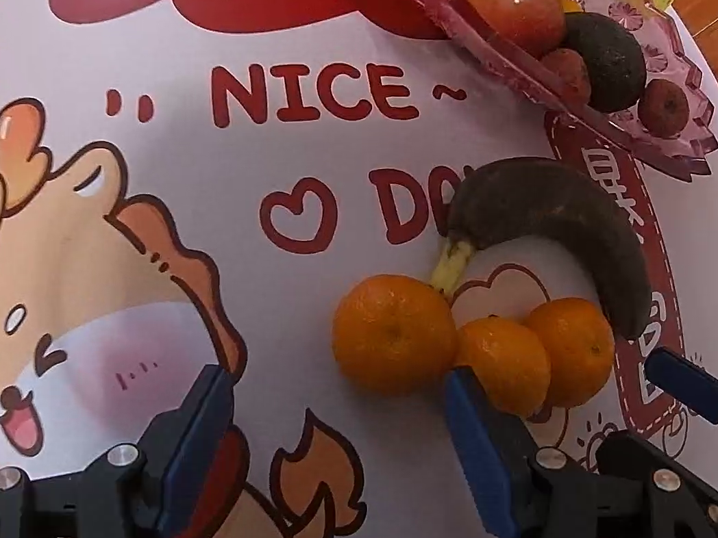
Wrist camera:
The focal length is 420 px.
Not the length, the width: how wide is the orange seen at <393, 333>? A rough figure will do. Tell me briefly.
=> 39 millimetres, roughly.
